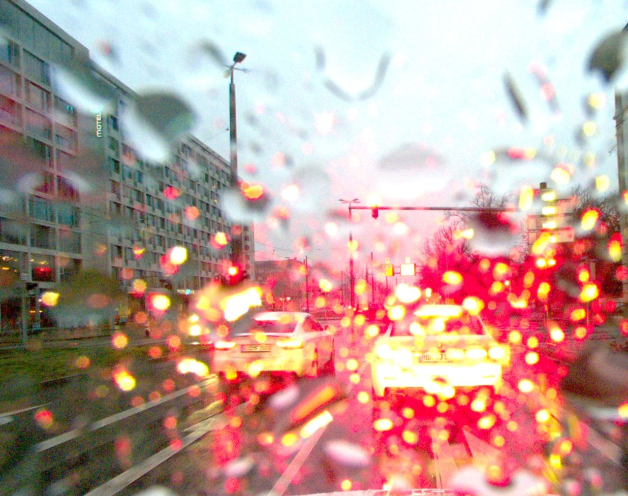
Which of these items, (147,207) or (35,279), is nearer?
(35,279)

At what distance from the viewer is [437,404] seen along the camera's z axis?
5.90 meters

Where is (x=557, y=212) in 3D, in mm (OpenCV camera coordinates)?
(9689, -1440, 18380)

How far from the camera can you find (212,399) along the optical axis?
28.6ft

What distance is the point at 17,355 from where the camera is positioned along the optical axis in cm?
2033

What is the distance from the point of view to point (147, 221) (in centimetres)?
7873

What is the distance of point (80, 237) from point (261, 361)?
64698 mm

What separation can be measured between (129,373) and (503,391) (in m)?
9.06

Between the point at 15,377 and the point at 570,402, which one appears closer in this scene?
the point at 570,402

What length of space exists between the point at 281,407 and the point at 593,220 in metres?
15.1

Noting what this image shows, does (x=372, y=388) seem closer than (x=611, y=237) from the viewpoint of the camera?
Yes

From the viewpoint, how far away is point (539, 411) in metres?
5.51

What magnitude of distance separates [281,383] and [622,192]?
50.9 ft

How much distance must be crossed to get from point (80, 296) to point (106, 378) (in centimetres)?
5984

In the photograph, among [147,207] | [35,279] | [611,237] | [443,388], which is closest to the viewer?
[443,388]

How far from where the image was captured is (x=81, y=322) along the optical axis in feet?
217

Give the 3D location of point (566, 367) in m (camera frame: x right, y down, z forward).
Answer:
(3.05, 1.42, 5.40)

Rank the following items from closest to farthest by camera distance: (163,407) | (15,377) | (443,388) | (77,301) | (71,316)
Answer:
(443,388) → (163,407) → (15,377) → (71,316) → (77,301)

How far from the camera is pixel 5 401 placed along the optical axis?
9.28 m

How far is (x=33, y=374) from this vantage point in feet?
41.3

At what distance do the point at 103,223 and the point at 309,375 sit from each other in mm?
65954

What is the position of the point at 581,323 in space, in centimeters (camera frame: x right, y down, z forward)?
(1054, 289, 1766)

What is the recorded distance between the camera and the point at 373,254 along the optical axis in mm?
72591
